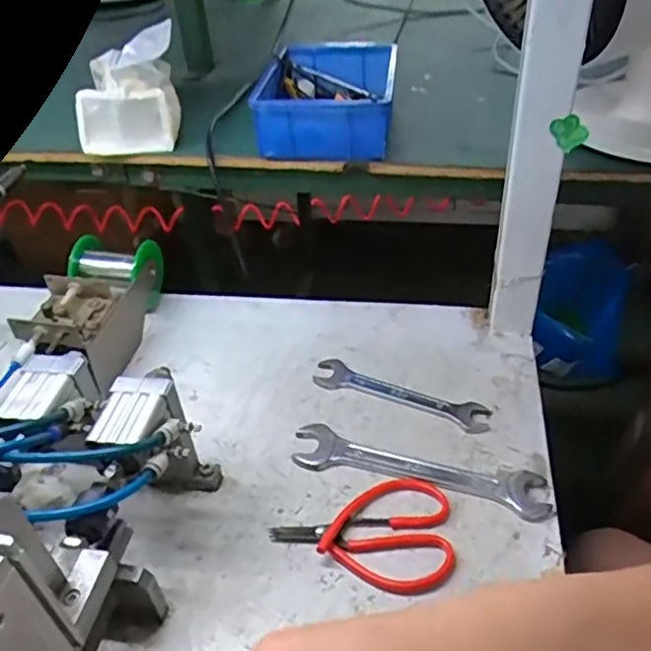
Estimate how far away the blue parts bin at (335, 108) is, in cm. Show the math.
Edges: (248, 101), (392, 101)
True span parallel to the image plane ≈ 15.6 cm
Apparent span = 392 − 248 = 144 px
Focal length ≈ 620 px
Distance = focal length × true span ÷ apparent span = 620 × 15.6 ÷ 144 = 67.2 cm
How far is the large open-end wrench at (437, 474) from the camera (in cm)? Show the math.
Edges: (294, 454), (551, 512)
True span parallel to the image plane ≈ 20.5 cm
Apparent span = √((551 − 294)² + (512 − 454)²) = 263 px
Distance = focal length × true span ÷ apparent span = 620 × 20.5 ÷ 263 = 48.3 cm
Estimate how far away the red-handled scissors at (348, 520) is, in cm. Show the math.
Edges: (272, 541), (449, 542)
True span parallel to the image plane ≈ 12.8 cm
Apparent span = √((449 − 272)² + (542 − 541)²) = 177 px
Distance = focal length × true span ÷ apparent span = 620 × 12.8 ÷ 177 = 44.8 cm
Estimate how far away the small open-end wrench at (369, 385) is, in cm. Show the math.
Edges: (318, 368), (487, 421)
True span parallel to the image plane ≈ 15.5 cm
Apparent span = √((487 − 318)² + (421 − 368)²) = 177 px
Distance = focal length × true span ÷ apparent span = 620 × 15.5 ÷ 177 = 54.3 cm
